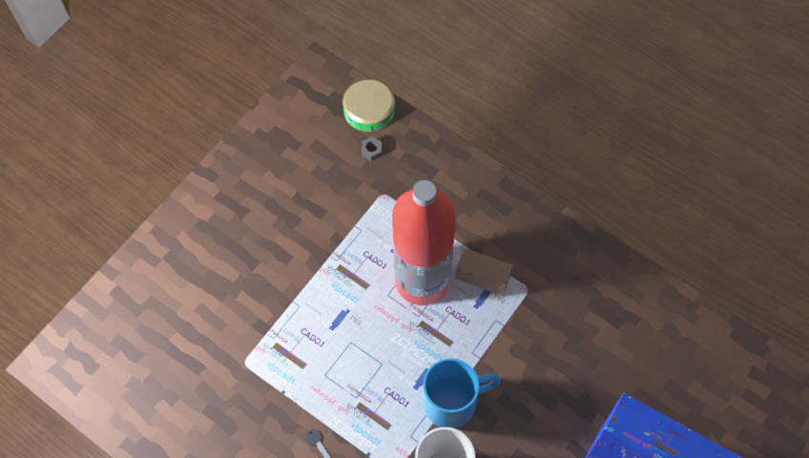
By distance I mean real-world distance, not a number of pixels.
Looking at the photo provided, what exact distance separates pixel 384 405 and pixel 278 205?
373 mm

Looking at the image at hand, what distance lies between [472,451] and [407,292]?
27.3 cm

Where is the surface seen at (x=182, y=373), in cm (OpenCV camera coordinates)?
(-33.5, 21.8, 166.4)

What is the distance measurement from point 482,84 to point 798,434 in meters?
1.407

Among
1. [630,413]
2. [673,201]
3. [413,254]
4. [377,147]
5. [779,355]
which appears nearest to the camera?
[630,413]

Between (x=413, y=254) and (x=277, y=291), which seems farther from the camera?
(x=277, y=291)

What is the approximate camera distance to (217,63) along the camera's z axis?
282.9cm

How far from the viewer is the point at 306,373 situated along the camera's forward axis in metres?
1.663

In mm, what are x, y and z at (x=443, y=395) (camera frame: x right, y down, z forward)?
(58, 248, 1643)

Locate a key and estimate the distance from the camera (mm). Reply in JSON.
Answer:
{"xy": [316, 441], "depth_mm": 1617}

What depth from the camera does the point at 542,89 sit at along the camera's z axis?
9.154ft

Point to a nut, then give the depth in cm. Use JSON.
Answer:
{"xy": [369, 143], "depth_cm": 181.4}

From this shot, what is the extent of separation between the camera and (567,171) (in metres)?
2.693

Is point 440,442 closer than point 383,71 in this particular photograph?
Yes

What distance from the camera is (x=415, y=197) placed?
56.62 inches

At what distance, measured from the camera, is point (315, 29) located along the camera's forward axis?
9.419ft

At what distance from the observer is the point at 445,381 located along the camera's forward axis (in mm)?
1652

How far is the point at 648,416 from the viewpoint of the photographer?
55.96 inches

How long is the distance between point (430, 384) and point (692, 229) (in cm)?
120.1
